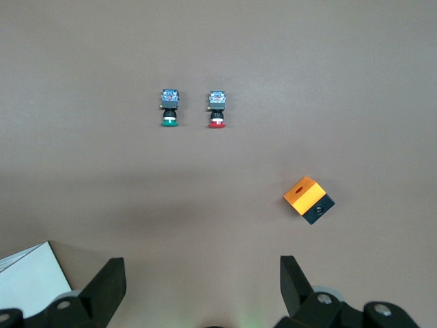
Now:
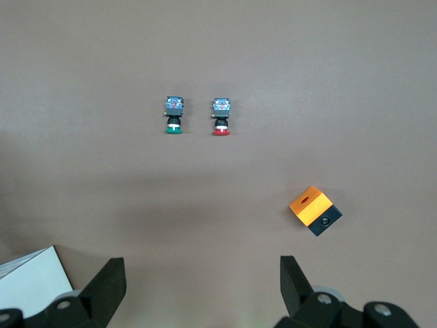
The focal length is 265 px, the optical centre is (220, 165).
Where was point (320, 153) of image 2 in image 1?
[313, 144]
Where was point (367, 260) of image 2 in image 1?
[358, 246]
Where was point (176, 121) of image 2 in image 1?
[172, 114]
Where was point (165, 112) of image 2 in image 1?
[161, 105]
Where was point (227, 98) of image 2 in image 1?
[222, 91]
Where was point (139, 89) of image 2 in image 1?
[134, 82]
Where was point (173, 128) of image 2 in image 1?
[169, 121]
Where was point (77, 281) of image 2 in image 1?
[74, 278]
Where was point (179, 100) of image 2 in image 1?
[174, 93]
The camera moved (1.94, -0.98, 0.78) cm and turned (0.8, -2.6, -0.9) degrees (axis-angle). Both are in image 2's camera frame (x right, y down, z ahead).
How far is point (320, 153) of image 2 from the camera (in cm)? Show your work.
Same point in image 1: (313, 144)
Lens distortion: small
With the camera's turn undone = (313, 144) rotated by (-0.8, 2.6, 0.9) degrees = (327, 149)
Disparity in x = 327 - 320 = 7 px, too small to triangulate
Depth ≈ 60.7 cm
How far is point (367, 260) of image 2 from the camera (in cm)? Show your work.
Same point in image 1: (358, 246)
Lens distortion: small
With the camera's turn undone = (358, 246) rotated by (-0.8, 2.6, 0.9) degrees = (373, 254)
Disparity in x = 373 - 367 = 6 px, too small to triangulate
Depth ≈ 63.7 cm
